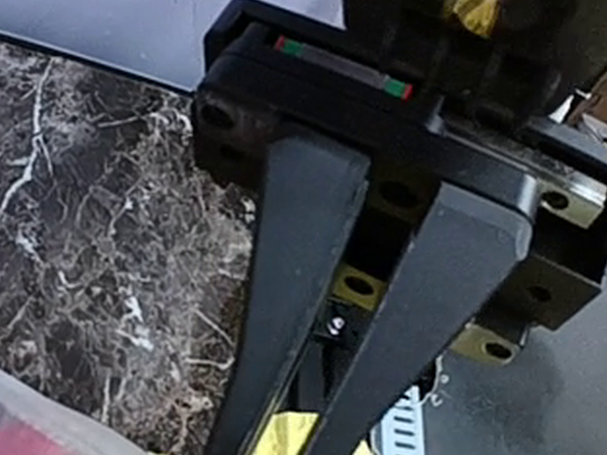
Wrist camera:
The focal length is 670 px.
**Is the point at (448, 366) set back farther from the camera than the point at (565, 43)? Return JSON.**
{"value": true}

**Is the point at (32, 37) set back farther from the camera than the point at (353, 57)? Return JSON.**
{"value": true}

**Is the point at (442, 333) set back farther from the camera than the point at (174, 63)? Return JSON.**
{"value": false}

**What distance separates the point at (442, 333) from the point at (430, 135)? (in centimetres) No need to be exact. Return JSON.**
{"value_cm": 4}

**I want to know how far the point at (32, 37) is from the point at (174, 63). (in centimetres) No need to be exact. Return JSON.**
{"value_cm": 16}

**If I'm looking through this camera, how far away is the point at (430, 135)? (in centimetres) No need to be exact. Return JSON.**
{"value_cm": 12}

